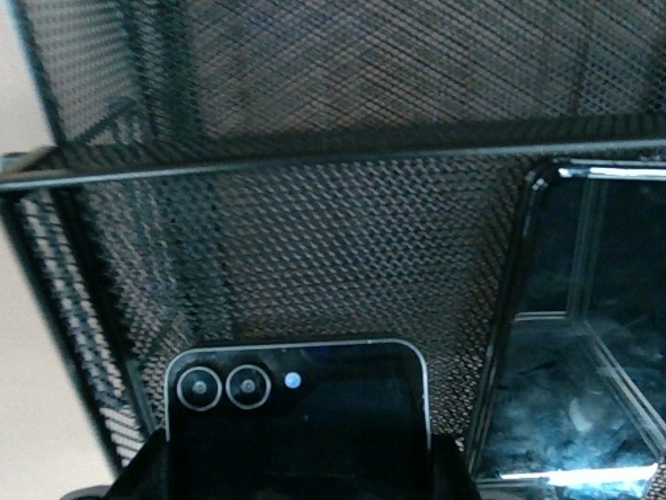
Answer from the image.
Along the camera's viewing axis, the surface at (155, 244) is 0.22 meters out.
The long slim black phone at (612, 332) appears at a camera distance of 0.15 meters.
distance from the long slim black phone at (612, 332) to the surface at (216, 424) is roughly 0.12 meters
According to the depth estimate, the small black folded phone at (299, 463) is 0.14 meters from the camera.
